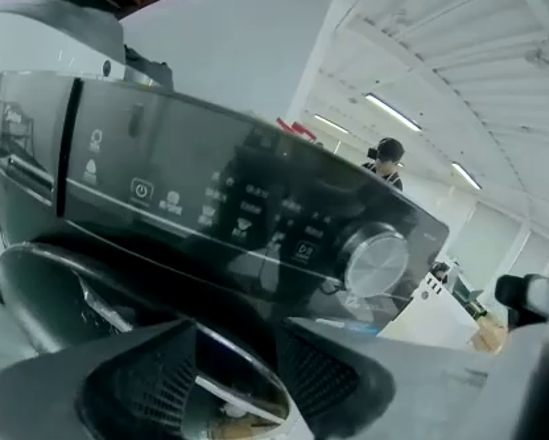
When the spot at pixel (350, 319) and the spot at pixel (264, 254) are compared by camera distance, the farther is the spot at pixel (350, 319).
Checking the spot at pixel (197, 86) against the spot at pixel (347, 91), the farther from the camera turns out to be the spot at pixel (347, 91).
Measured point to point, the spot at pixel (197, 86) and the spot at pixel (56, 238) are 1454 millimeters apart.
